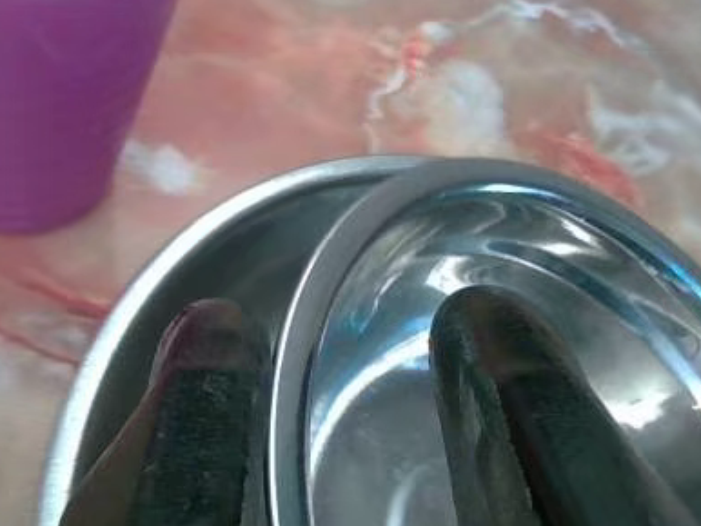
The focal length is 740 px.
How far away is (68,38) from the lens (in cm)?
12.4

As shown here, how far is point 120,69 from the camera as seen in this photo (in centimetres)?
14.3

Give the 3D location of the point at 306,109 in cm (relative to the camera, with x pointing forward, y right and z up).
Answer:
(24.4, -1.5, 5.1)

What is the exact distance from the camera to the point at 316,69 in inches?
10.13

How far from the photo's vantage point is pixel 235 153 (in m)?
0.22

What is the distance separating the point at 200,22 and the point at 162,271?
0.13 metres

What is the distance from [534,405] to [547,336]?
19 millimetres

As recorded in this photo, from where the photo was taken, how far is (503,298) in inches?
3.99

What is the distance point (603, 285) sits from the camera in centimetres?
17.9

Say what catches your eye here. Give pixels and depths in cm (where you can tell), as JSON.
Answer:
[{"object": "bowl", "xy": [373, 519], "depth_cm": 15.0}, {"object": "wider steel plate", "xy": [122, 378]}]

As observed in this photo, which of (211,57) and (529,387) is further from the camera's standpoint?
(211,57)

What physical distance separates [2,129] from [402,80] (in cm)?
16.2

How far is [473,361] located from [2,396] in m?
0.12

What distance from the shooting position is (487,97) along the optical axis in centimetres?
28.4

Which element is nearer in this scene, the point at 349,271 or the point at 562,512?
the point at 562,512

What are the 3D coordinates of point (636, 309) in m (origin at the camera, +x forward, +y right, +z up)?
(0.181, 0.069, -0.011)

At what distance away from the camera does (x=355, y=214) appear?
131 mm

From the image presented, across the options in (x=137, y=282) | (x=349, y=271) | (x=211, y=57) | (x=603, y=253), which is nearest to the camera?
(x=349, y=271)
